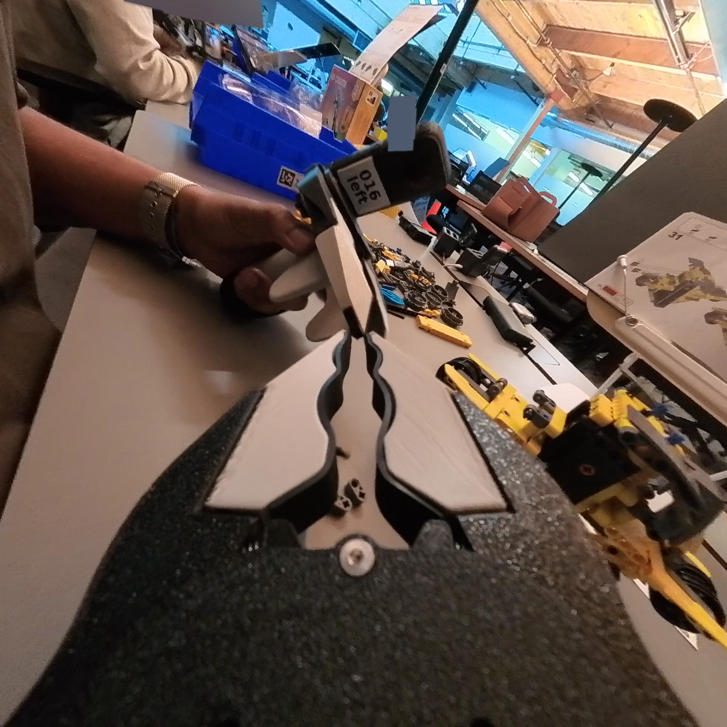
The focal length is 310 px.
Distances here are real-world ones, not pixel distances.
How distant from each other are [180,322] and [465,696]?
25.1 centimetres

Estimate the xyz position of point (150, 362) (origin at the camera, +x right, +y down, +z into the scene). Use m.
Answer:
(-0.135, -0.001, 0.193)

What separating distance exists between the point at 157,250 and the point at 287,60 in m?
2.349

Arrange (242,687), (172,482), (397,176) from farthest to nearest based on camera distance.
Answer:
(397,176)
(172,482)
(242,687)

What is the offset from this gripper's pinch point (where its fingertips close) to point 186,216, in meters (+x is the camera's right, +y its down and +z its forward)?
(-0.136, -0.098, 0.081)

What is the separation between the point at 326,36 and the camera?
443.3 centimetres

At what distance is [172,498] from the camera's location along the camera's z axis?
65 mm

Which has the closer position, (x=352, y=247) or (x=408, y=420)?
(x=408, y=420)

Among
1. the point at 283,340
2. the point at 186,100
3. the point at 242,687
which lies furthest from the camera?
the point at 186,100

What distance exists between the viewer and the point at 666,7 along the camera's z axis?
304.2cm

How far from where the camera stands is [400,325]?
1.289ft

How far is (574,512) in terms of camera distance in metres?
0.063

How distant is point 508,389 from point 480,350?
23.5cm

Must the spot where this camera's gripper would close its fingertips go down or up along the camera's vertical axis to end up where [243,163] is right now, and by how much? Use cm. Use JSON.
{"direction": "up", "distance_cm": 29.6}

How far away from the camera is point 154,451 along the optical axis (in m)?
0.158

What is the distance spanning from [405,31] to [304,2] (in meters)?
5.173

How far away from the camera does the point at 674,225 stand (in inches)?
14.27

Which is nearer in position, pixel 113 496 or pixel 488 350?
pixel 113 496

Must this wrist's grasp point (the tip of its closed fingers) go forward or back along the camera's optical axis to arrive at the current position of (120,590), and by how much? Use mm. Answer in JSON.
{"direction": "back", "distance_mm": 101}

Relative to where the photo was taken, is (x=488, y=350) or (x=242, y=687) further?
(x=488, y=350)

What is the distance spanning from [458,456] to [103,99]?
1030mm

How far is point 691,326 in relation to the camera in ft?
1.036

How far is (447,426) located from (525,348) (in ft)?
1.797

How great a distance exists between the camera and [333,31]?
4427 millimetres

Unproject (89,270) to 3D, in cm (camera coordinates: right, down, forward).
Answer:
(-19.8, -6.7, 22.0)

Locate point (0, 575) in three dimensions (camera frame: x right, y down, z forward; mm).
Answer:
(-128, 75, 108)

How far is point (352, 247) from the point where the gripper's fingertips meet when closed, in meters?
0.059
